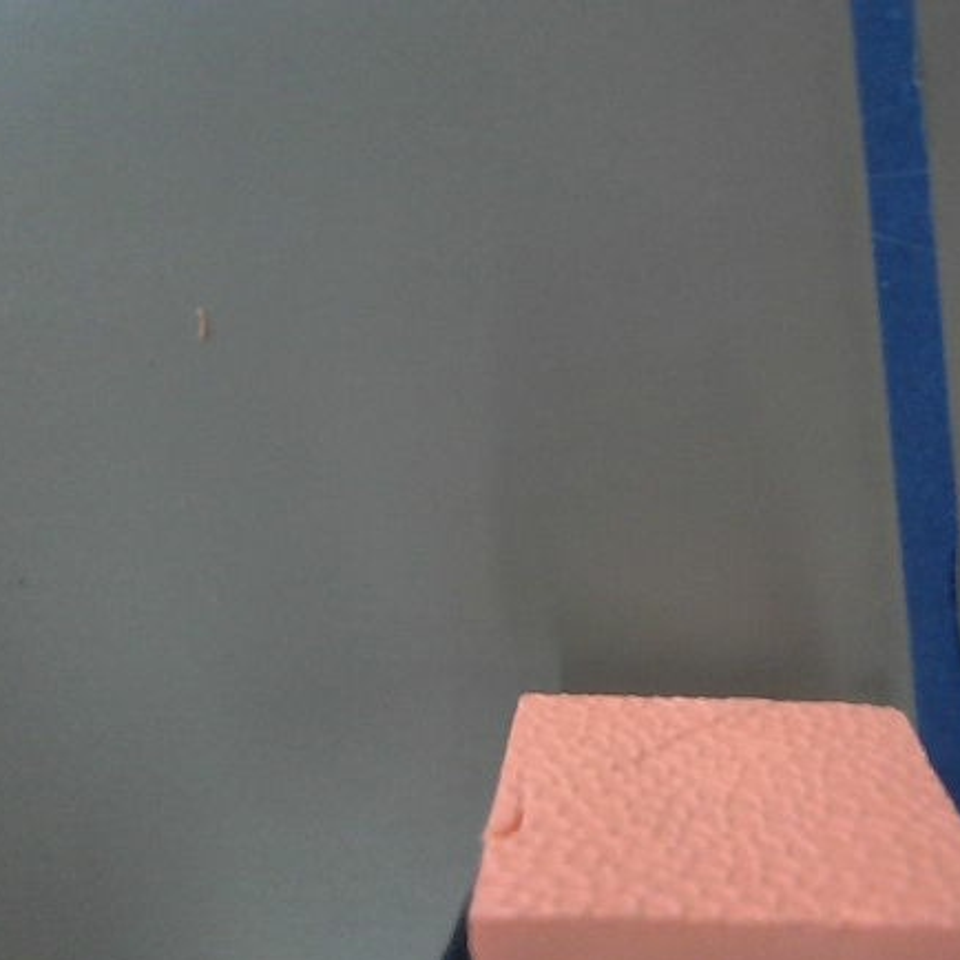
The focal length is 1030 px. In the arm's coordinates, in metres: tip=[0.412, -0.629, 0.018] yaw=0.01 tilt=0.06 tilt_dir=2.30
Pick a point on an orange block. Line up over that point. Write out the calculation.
Orange block: pixel (720, 879)
Where the gripper would land: (705, 904)
Offset right in the image ≈ 0.001 m
Offset up in the image ≈ 0.019 m
Image right, in the arm's axes = (cos(yaw), sin(yaw)) = (cos(0.01), sin(0.01)) = (1.000, 0.010)
Image up, in the arm's axes = (-sin(yaw), cos(yaw)) = (-0.010, 1.000)
Move = offset right × image right + offset up × image up = 0.001 × (1.000, 0.010) + 0.019 × (-0.010, 1.000) = (0.001, 0.019) m
Target = tip + move = (0.412, -0.629) + (0.001, 0.019) = (0.413, -0.610) m
Length of the move = √(0.001² + 0.019²) = 0.019 m
Lined up to begin with (within 0.02 m)? 0.019 < 0.02, so yes
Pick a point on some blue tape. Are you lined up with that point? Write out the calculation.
Blue tape: pixel (885, 38)
Where the gripper would land: (705, 904)
Offset right in the image ≈ 0.031 m
Offset up in the image ≈ 0.136 m
Image right, in the arm's axes = (cos(yaw), sin(yaw)) = (cos(0.01), sin(0.01)) = (1.000, 0.010)
Image up, in the arm's axes = (-sin(yaw), cos(yaw)) = (-0.010, 1.000)
Move = offset right × image right + offset up × image up = 0.031 × (1.000, 0.010) + 0.136 × (-0.010, 1.000) = (0.030, 0.136) m
Target = tip + move = (0.412, -0.629) + (0.030, 0.136) = (0.442, -0.493) m
Length of the move = √(0.030² + 0.136²) = 0.139 m
Lined up (within 0.02 m)? 0.139 ≥ 0.02, so no
